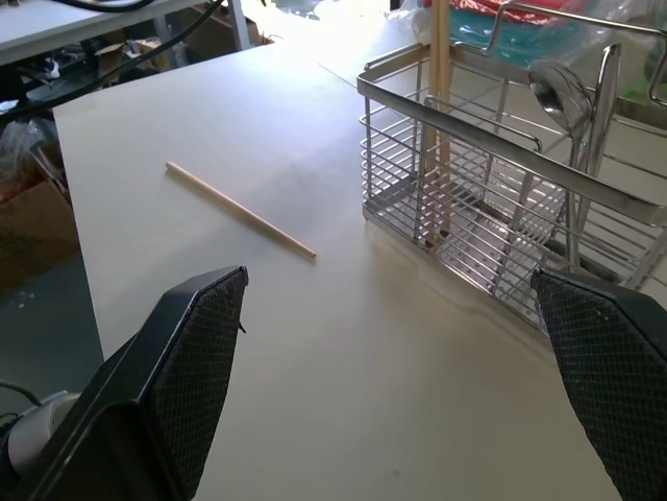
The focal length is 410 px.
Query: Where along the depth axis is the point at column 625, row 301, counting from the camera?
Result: Close to 72 mm.
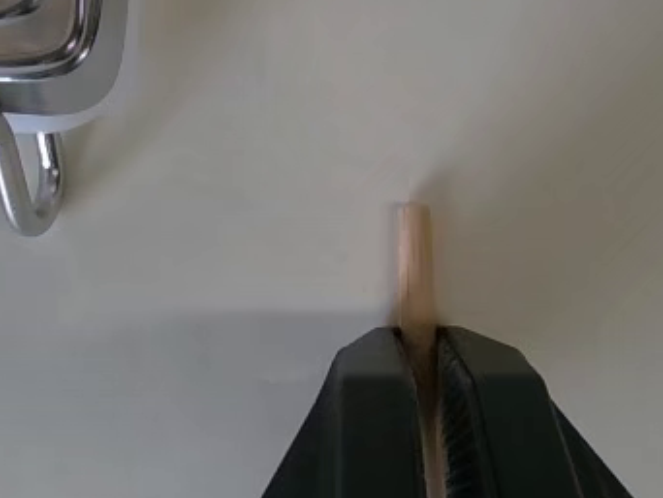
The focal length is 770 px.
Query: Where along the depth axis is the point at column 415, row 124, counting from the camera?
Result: Close to 108 mm.
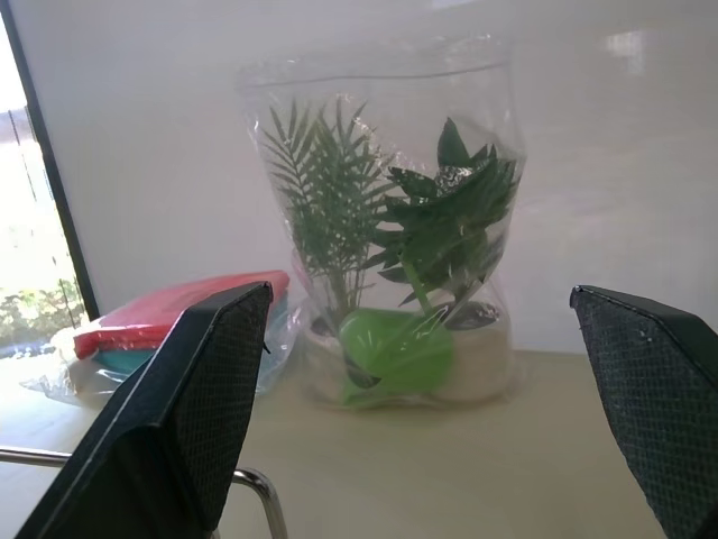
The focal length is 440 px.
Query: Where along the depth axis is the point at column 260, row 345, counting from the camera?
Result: Close to 93 mm.
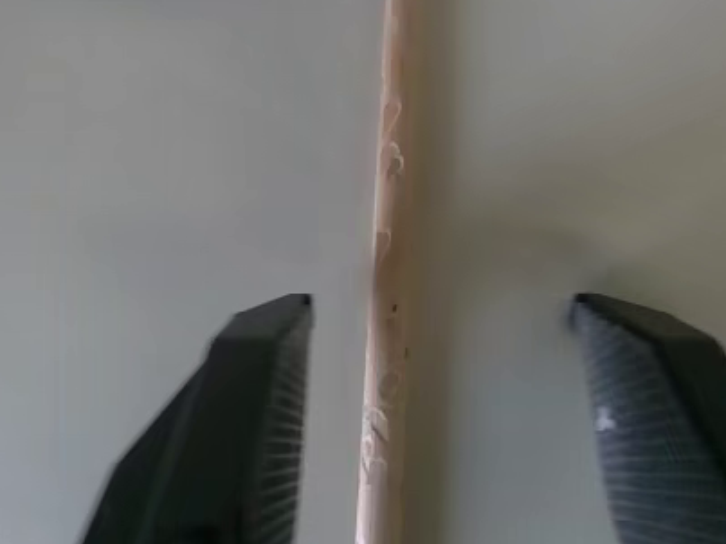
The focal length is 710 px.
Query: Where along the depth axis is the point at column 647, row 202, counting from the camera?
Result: Close to 97 mm.
